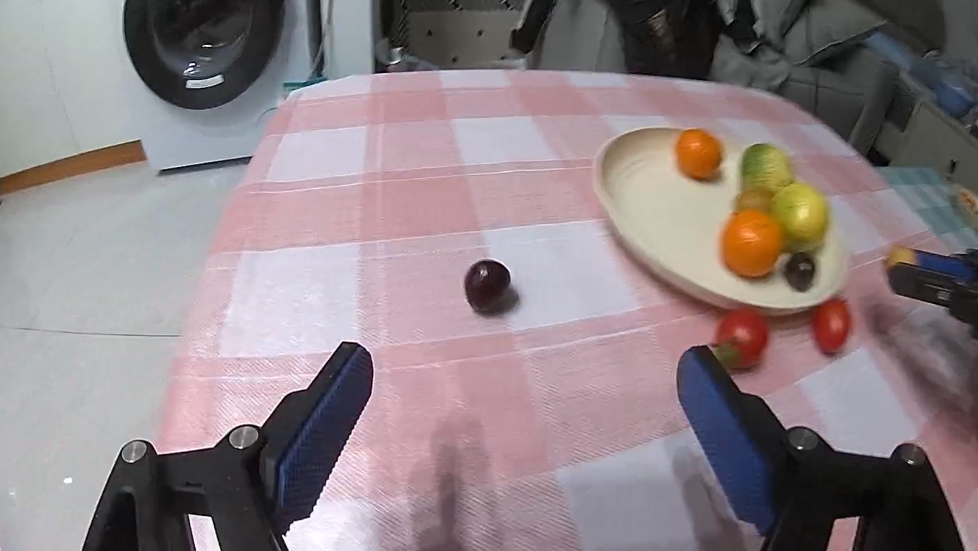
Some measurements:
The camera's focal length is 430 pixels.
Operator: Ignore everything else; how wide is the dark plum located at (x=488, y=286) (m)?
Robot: 0.02 m
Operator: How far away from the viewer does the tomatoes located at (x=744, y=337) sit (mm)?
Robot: 188 mm
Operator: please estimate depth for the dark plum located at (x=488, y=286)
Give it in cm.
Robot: 21 cm
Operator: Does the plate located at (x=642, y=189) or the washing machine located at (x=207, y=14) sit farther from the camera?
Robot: the washing machine
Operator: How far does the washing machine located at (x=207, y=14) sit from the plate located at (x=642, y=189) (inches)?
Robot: 50 in
